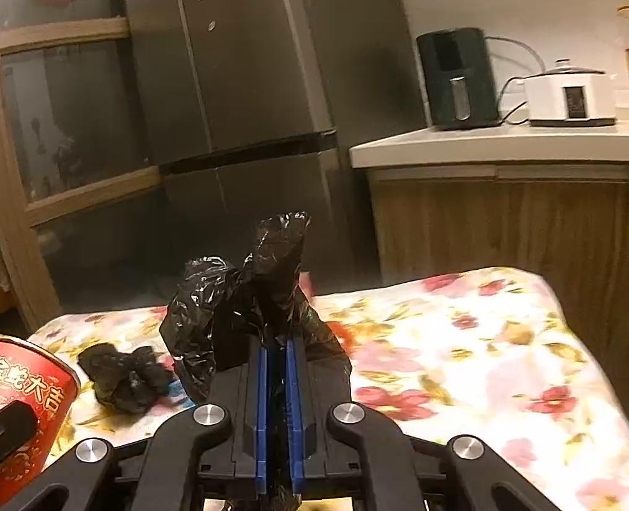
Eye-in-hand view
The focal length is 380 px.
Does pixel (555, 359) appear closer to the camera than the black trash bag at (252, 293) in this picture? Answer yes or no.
no
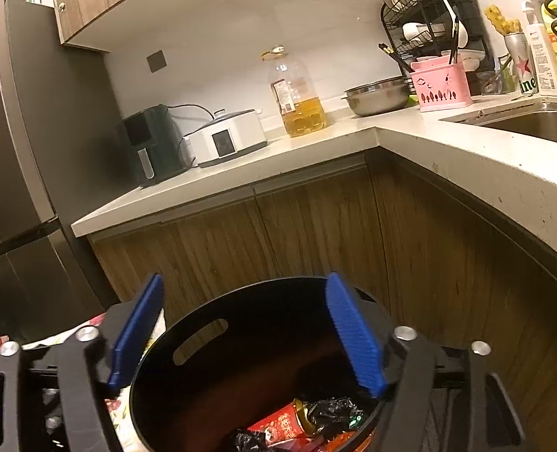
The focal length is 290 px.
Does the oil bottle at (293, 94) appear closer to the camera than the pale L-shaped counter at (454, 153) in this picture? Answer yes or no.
no
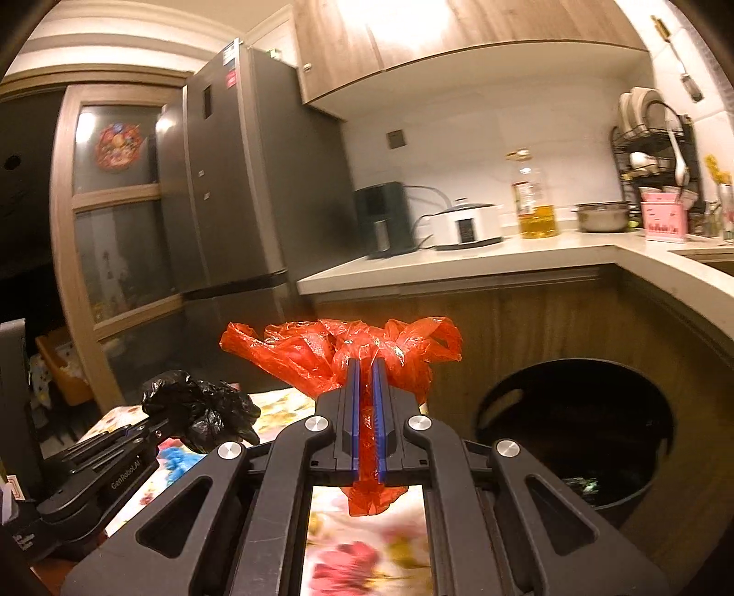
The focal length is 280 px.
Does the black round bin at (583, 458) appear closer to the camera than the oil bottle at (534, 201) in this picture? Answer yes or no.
yes
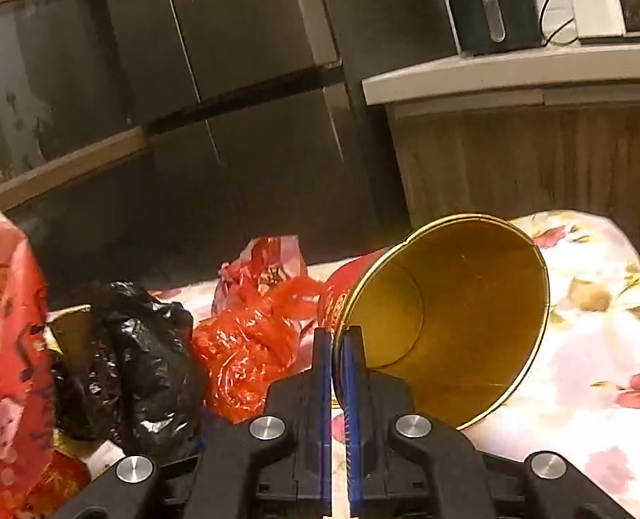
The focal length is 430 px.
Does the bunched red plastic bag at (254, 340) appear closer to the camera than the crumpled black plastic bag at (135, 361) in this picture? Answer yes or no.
no
